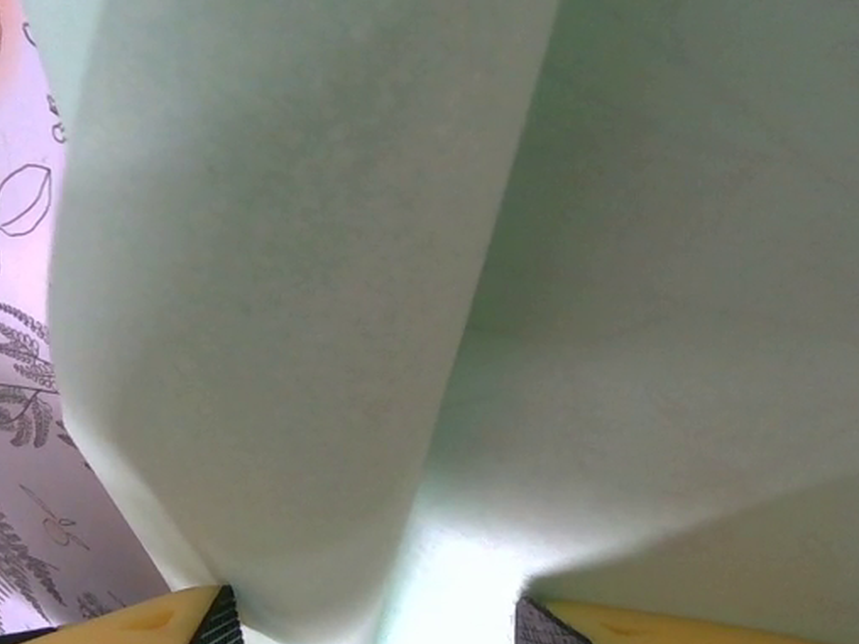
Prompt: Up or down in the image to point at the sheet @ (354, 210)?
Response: The gripper should go up.

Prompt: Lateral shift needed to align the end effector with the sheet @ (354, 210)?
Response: Approximately 0.5 cm to the left.

